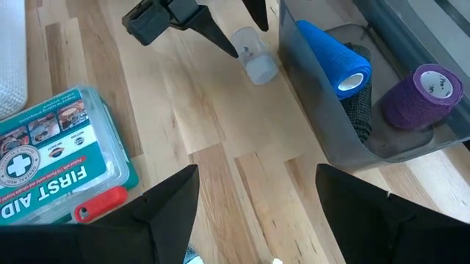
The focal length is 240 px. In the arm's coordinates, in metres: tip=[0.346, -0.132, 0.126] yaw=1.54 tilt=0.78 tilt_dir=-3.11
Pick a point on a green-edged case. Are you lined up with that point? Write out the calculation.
Green-edged case: at (57, 158)
Where the gripper would land if lowered vertically: (259, 209)
Error right in the picture ~ -0.174 m
Error up in the picture ~ 0.036 m
Picture right, in the arm's axes = (cos(yaw), sin(yaw)) = (cos(1.54), sin(1.54)) = (0.031, 1.000)
Picture up, in the arm's axes = (-sin(yaw), cos(yaw)) = (-1.000, 0.031)
Move = error right * picture right + error up * picture up = -0.174 * (0.031, 1.000) + 0.036 * (-1.000, 0.031) = (-0.041, -0.173) m
Goal = tip + move = (0.346, -0.132) + (-0.041, -0.173) = (0.305, -0.305) m
Length of the move = sqrt((-0.041)**2 + (-0.173)**2) = 0.178 m
Lined up (within 0.02 m)? 0.178 >= 0.02, so no
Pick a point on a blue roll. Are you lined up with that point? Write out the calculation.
Blue roll: at (335, 60)
Where the gripper would land if lowered vertically: (259, 209)
Error right in the picture ~ 0.067 m
Error up in the picture ~ 0.115 m
Picture right, in the arm's axes = (cos(yaw), sin(yaw)) = (cos(1.54), sin(1.54)) = (0.031, 1.000)
Picture up, in the arm's axes = (-sin(yaw), cos(yaw)) = (-1.000, 0.031)
Move = error right * picture right + error up * picture up = 0.067 * (0.031, 1.000) + 0.115 * (-1.000, 0.031) = (-0.113, 0.071) m
Goal = tip + move = (0.346, -0.132) + (-0.113, 0.071) = (0.233, -0.061) m
Length of the move = sqrt((-0.113)**2 + 0.071**2) = 0.133 m
Lined up (within 0.02 m)? 0.133 >= 0.02, so no
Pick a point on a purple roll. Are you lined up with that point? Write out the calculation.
Purple roll: at (423, 95)
Where the gripper would land if lowered vertically: (259, 209)
Error right in the picture ~ 0.146 m
Error up in the picture ~ 0.091 m
Picture right, in the arm's axes = (cos(yaw), sin(yaw)) = (cos(1.54), sin(1.54)) = (0.031, 1.000)
Picture up, in the arm's axes = (-sin(yaw), cos(yaw)) = (-1.000, 0.031)
Move = error right * picture right + error up * picture up = 0.146 * (0.031, 1.000) + 0.091 * (-1.000, 0.031) = (-0.086, 0.149) m
Goal = tip + move = (0.346, -0.132) + (-0.086, 0.149) = (0.260, 0.017) m
Length of the move = sqrt((-0.086)**2 + 0.149**2) = 0.172 m
Lined up (within 0.02 m)? 0.172 >= 0.02, so no
